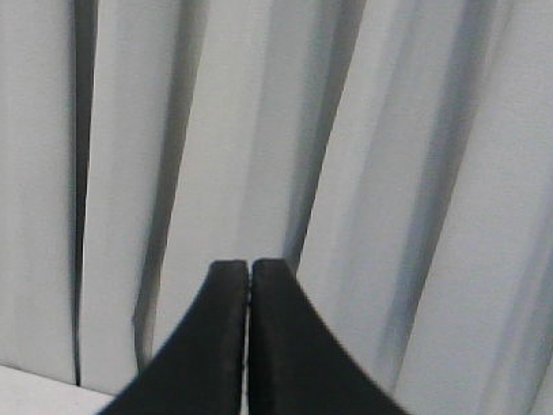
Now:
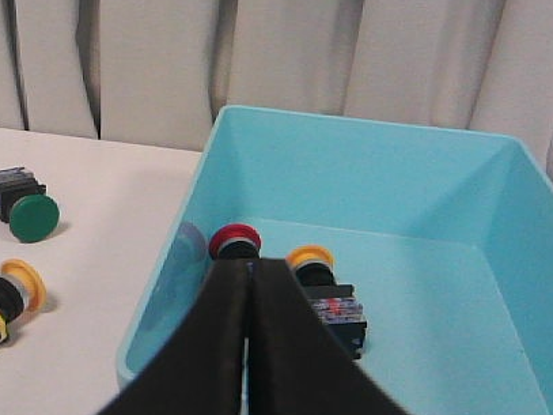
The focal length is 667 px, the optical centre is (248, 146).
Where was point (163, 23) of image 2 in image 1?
hidden
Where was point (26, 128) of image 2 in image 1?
[77, 382]
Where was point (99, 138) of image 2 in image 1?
hidden
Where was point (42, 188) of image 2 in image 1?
out of view
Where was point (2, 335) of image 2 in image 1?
out of view
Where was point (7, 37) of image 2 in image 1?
[71, 305]
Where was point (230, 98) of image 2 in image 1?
hidden
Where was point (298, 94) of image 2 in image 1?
hidden
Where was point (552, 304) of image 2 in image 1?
out of view
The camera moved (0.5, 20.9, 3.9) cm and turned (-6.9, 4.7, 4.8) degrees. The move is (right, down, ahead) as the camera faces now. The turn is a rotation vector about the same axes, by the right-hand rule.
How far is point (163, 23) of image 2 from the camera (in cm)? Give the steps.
In image 1: hidden, so can't triangulate
Depth ≈ 63.0 cm
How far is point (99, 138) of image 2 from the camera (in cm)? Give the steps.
In image 1: hidden, so can't triangulate
Depth ≈ 71.8 cm
